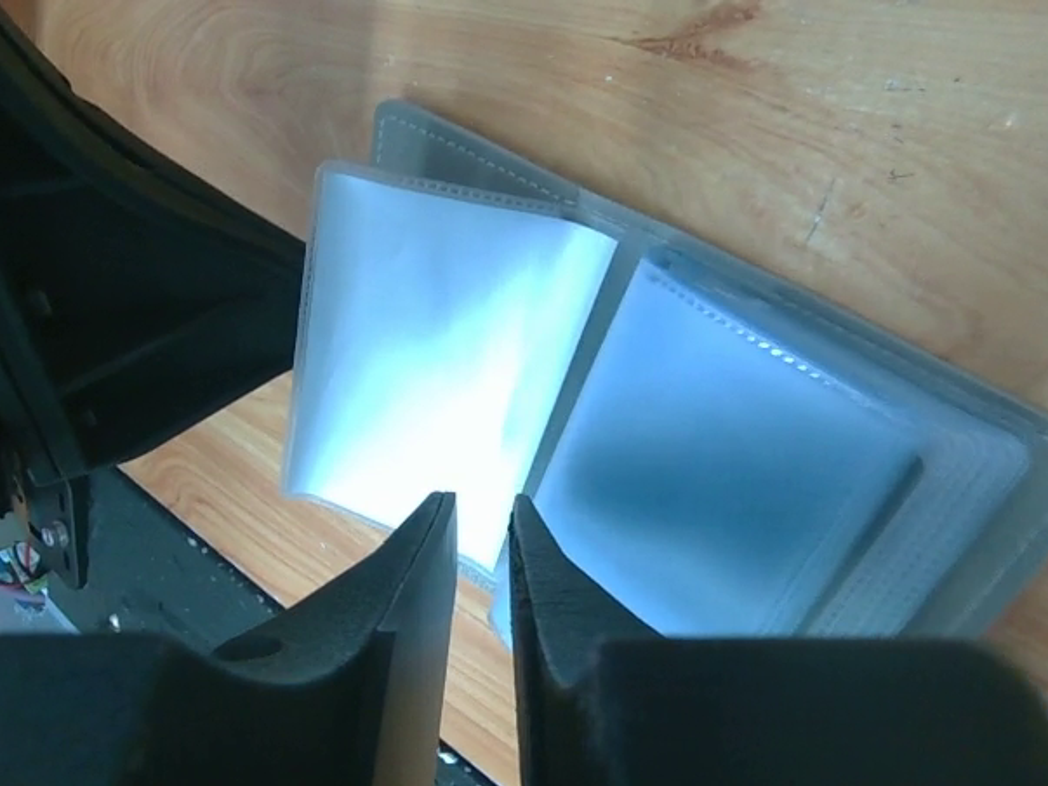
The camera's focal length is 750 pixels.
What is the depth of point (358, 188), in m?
0.159
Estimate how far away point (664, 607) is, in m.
0.147
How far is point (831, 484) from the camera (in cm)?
12.8
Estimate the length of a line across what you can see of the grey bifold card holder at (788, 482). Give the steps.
True span ~ 15.1 cm
Edges: (305, 277), (1003, 606)
Apparent span = sqrt((1003 - 305)**2 + (606 - 277)**2) = 772 px
